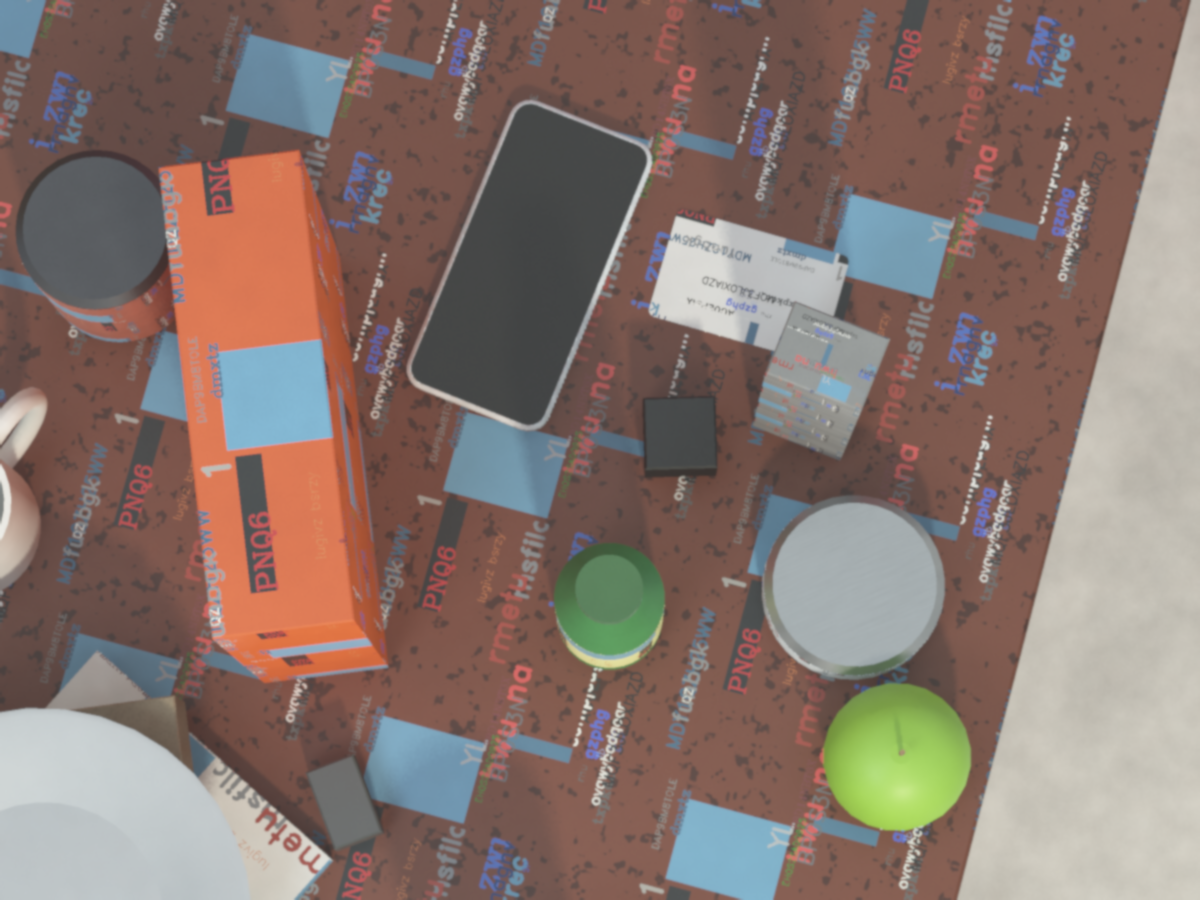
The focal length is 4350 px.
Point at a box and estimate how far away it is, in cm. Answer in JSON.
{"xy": [818, 380], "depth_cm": 190.0}
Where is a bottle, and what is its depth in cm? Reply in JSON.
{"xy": [609, 605], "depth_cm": 192.1}
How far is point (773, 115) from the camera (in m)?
2.102
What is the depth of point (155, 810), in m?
1.987
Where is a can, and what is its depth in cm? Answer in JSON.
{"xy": [853, 587], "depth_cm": 203.9}
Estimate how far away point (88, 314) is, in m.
2.001
